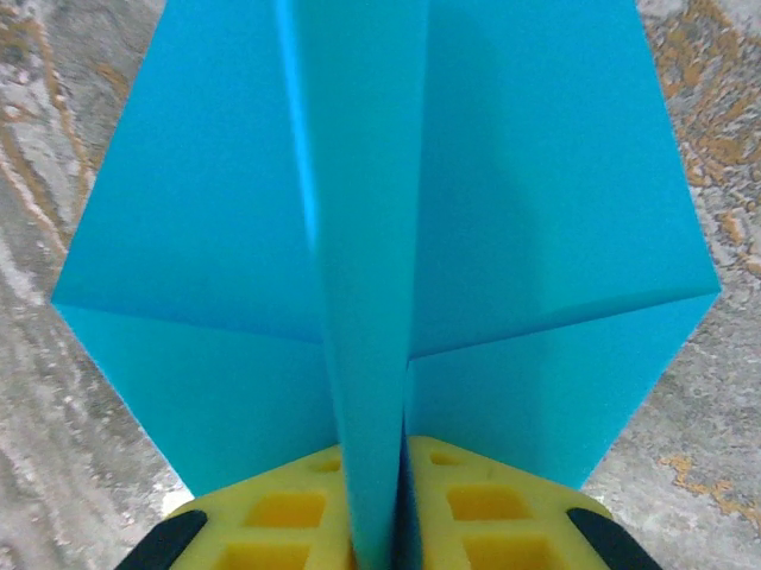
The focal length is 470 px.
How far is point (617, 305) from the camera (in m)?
0.07
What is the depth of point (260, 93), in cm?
7.4
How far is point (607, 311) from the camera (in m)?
0.07
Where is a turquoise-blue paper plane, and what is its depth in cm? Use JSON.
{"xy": [244, 254], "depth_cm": 7.4}
